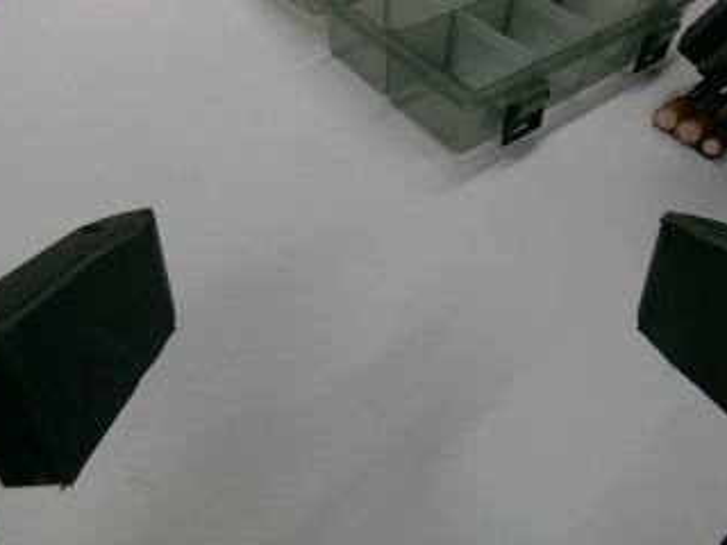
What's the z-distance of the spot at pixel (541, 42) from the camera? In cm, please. 29.3 centimeters
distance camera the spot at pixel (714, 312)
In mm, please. 73 millimeters
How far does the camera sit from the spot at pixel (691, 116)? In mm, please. 268 millimeters
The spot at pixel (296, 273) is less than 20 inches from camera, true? Yes
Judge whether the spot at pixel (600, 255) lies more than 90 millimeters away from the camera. Yes
